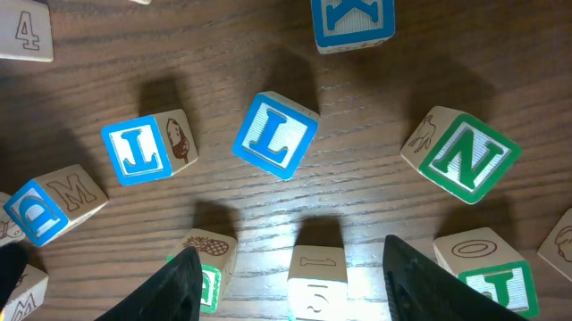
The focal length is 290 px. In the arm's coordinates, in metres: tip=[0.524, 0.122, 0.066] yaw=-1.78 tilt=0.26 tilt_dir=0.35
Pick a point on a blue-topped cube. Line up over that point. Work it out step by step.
Blue-topped cube: pixel (279, 129)
Where the gripper would land: (301, 195)
Offset right in the picture ≈ -0.008 m
Offset up in the picture ≈ 0.040 m
Picture right, in the arm's axes = (cos(yaw), sin(yaw)) = (cos(-1.78), sin(-1.78)) = (-0.208, -0.978)
Picture up, in the arm's axes = (-sin(yaw), cos(yaw)) = (0.978, -0.208)
Move = offset right × picture right + offset up × picture up = -0.008 × (-0.208, -0.978) + 0.040 × (0.978, -0.208) = (0.041, 0.000) m
Target = tip + move = (0.524, 0.122) + (0.041, 0.000) = (0.565, 0.122) m
Distance to move = √(0.041² + 0.000²) = 0.041 m
Lined up before the move (within 0.02 m)? 0.041 ≥ 0.02, so no
